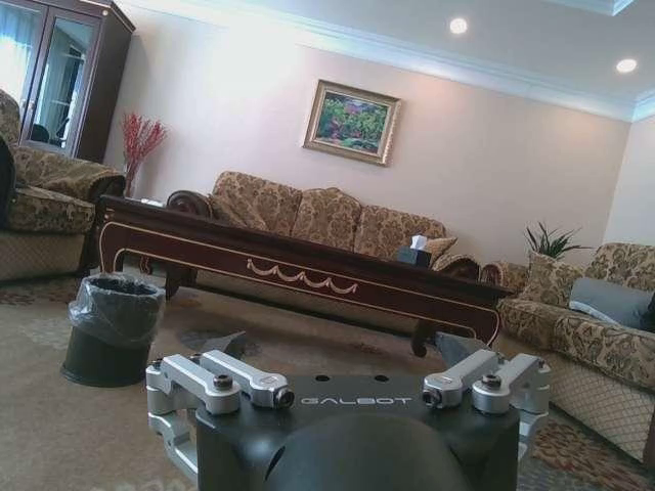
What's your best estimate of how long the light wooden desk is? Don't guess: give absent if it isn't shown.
absent

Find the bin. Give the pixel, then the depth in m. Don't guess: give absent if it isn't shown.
[111, 327], 1.08 m

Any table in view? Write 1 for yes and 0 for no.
1

